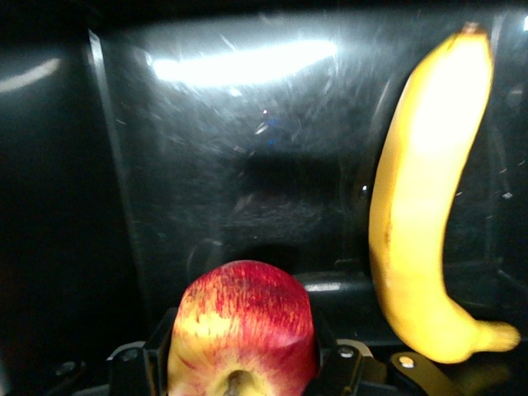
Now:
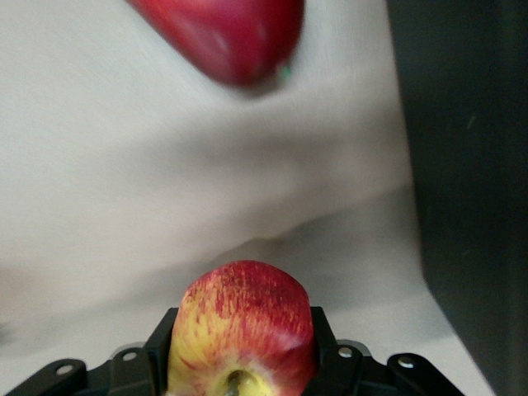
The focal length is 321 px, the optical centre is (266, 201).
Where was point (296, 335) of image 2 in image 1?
moved
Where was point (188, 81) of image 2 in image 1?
out of view
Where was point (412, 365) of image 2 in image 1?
on the gripper
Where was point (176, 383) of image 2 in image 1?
moved
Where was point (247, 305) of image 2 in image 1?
moved
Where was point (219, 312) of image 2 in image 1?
moved
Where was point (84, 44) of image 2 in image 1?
out of view
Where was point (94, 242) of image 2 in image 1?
out of view
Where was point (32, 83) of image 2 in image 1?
out of view
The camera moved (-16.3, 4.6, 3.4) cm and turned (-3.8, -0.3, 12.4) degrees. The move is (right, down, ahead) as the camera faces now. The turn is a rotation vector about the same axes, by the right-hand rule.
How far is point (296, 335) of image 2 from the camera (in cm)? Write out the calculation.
In image 1: it moved, so can't triangulate
Depth by eye ≈ 12.5 cm
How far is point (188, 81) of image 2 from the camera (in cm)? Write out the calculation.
In image 1: out of view, so can't triangulate
Depth by eye ≈ 16.0 cm
